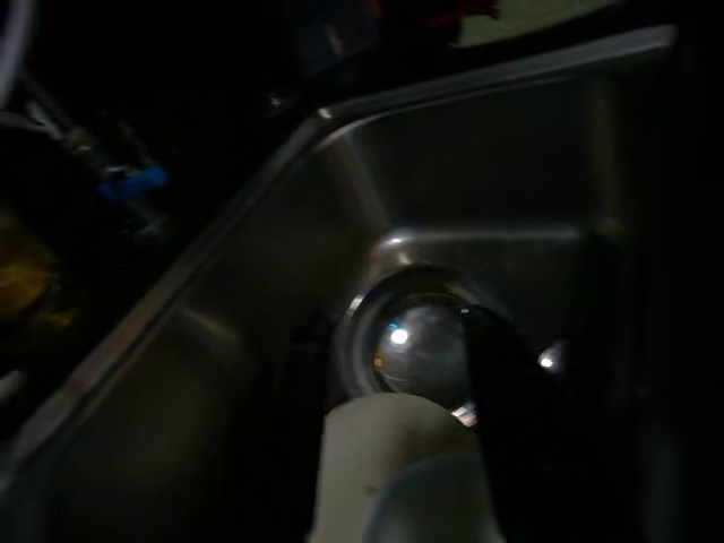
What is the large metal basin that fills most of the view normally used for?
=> Washing dishes
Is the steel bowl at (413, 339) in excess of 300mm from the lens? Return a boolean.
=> True
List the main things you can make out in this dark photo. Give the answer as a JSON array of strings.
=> ["metal sink", "shiny round metal bowl", "pale rounded object at the bottom edge", "dark gripper fingers", "small blue object", "yellow object at the left edge"]
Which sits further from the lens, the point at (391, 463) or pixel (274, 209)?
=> Pixel (274, 209)
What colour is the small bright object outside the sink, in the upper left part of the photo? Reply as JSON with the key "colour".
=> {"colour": "blue"}
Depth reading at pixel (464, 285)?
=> 435mm
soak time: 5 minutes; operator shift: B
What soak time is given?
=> 5 minutes
